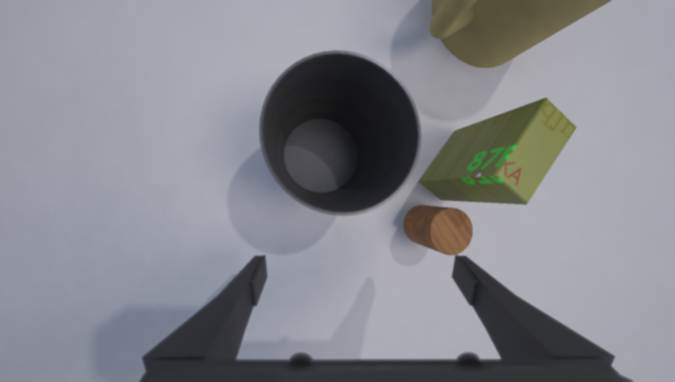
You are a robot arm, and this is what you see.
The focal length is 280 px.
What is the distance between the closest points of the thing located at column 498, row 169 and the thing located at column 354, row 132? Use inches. 1.3 inches
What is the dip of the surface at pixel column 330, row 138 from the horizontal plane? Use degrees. 0 degrees
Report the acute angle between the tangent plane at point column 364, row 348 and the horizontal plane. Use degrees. 0 degrees
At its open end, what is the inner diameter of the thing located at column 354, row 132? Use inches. 2.3 inches
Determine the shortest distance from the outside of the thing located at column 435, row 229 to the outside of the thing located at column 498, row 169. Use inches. 0.3 inches
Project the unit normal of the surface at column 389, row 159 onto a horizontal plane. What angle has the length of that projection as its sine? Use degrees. 86 degrees
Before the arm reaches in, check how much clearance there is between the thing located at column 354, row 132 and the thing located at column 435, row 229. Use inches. 1.4 inches
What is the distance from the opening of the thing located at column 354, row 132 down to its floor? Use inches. 2.5 inches
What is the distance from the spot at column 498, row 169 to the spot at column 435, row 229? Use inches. 1.8 inches
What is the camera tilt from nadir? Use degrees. 11 degrees
